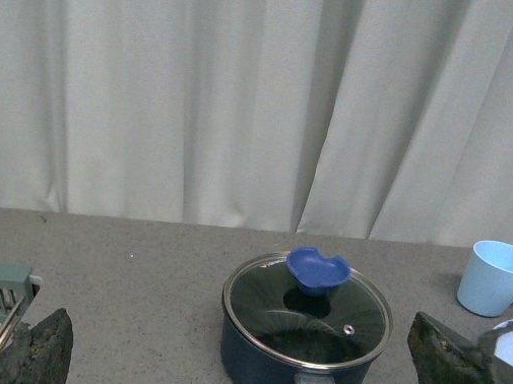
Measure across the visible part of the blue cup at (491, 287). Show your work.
True size ≈ 10.1 cm
Opposite edges: (482, 315), (506, 244)
Apparent size = √((506 − 482)² + (315 − 244)²) = 75 px
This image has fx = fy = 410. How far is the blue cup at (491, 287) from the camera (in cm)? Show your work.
Distance from the camera = focal length × true size ÷ apparent size = 410 × 10.1 ÷ 75 = 55.2 cm
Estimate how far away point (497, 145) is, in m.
0.607
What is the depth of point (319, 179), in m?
0.638
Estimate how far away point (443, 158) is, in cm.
60.4
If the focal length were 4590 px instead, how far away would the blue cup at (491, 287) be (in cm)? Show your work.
Distance from the camera = focal length × true size ÷ apparent size = 4590 × 10.1 ÷ 75 = 618.1 cm
